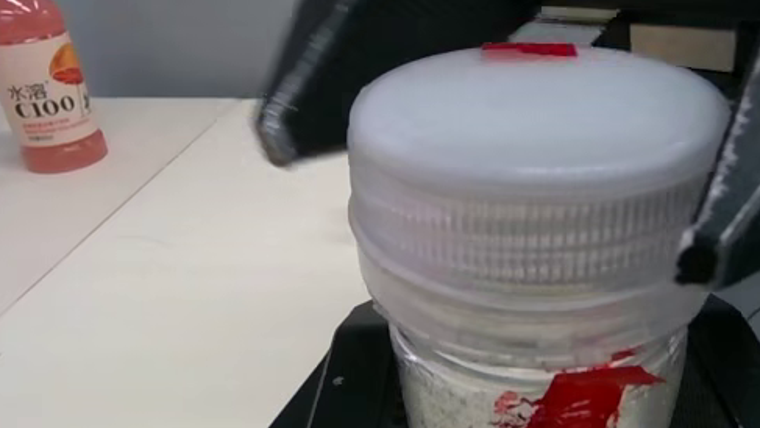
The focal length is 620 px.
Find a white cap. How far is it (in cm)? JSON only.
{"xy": [464, 175], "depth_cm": 5.1}
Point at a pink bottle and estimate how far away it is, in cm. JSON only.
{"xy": [14, 19], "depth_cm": 46.1}
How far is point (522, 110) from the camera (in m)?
0.06
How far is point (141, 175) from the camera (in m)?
0.50
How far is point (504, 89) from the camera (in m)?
0.07
